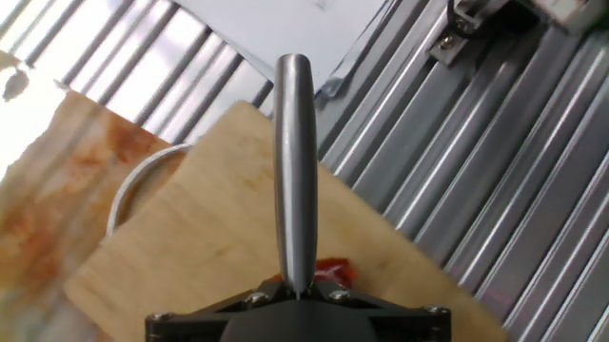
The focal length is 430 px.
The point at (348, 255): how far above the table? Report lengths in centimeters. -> 1.7cm
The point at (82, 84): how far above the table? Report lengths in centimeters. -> 0.0cm
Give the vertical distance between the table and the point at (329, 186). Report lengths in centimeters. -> 1.6cm
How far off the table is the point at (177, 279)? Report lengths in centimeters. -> 1.7cm
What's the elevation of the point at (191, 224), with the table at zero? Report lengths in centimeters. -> 1.7cm
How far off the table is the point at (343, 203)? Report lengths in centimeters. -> 1.7cm
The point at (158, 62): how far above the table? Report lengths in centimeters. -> 0.0cm
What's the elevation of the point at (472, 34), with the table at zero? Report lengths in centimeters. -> 2.9cm
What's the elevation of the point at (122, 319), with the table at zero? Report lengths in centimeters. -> 1.7cm
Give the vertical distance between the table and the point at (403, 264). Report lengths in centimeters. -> 1.6cm
